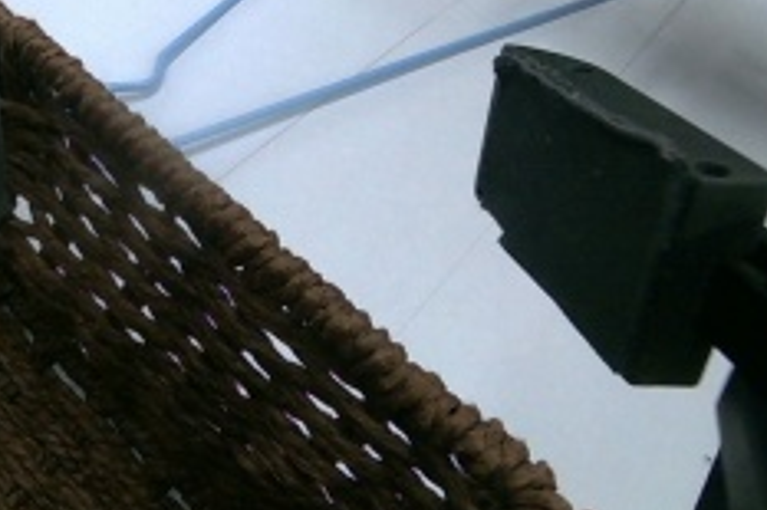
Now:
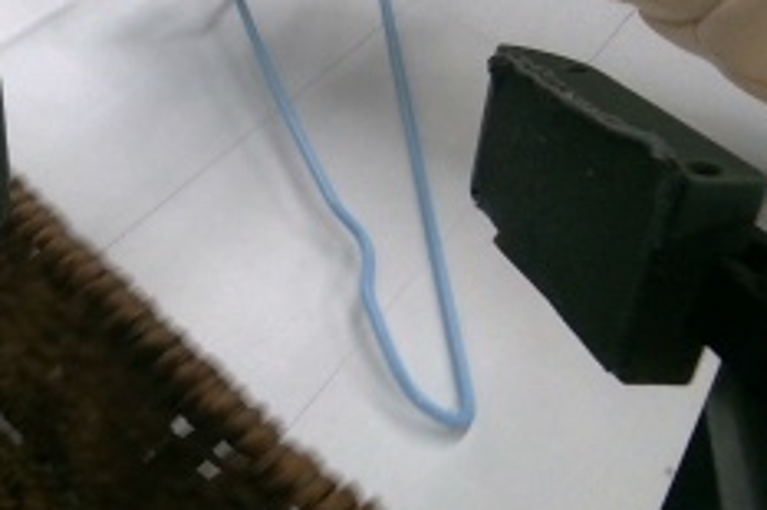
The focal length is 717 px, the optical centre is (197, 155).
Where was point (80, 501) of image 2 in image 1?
[146, 456]
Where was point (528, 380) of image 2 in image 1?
[570, 365]
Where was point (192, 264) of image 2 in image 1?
hidden
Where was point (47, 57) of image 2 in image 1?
[103, 37]
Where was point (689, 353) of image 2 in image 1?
on the gripper
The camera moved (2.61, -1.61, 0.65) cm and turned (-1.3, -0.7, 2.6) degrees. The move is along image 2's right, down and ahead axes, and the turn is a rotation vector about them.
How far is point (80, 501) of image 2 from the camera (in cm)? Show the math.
In image 1: (146, 456)
Lens distortion: small
With the camera's turn undone = (146, 456) rotated by (1.3, 0.7, -2.6) degrees = (168, 439)
Disparity in x = 168 - 80 = 88 px
Pixels from centre = 168 - 197 = -29 px
Depth = (focal length * move right - pixels from centre * move ahead) / disparity = (717 * 2.61 - (-29) * 0.65) / 88 = (1871.37 - (-18.85)) / 88 = 1890.22 / 88 = 21.5 cm
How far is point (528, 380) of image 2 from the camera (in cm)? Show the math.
In image 1: (570, 365)
Lens distortion: small
With the camera's turn undone = (570, 365) rotated by (1.3, 0.7, -2.6) degrees = (588, 331)
Disparity in x = 588 - 528 = 60 px
Pixels from centre = 588 - 197 = 391 px
Depth = (focal length * move right - pixels from centre * move ahead) / disparity = (717 * 2.61 - 391 * 0.65) / 60 = (1871.37 - 254.15) / 60 = 1617.22 / 60 = 27.0 cm
